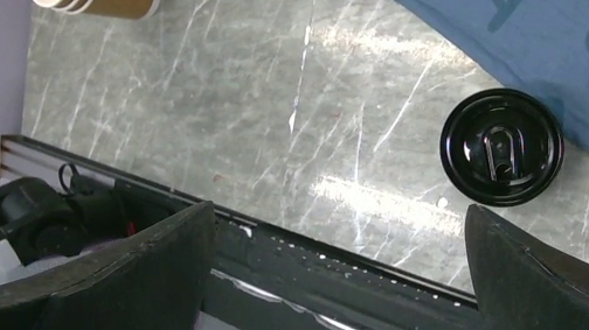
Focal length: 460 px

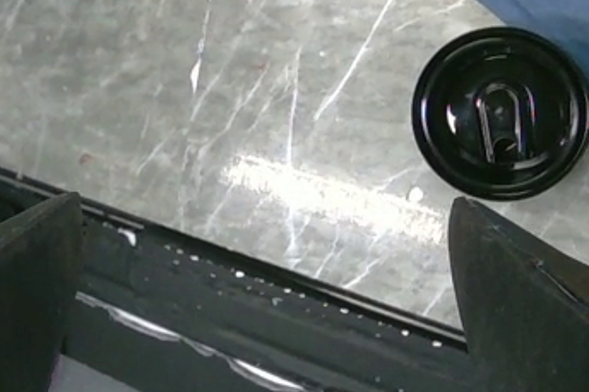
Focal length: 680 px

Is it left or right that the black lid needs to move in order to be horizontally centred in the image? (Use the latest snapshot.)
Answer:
left
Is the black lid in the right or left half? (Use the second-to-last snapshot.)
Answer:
right
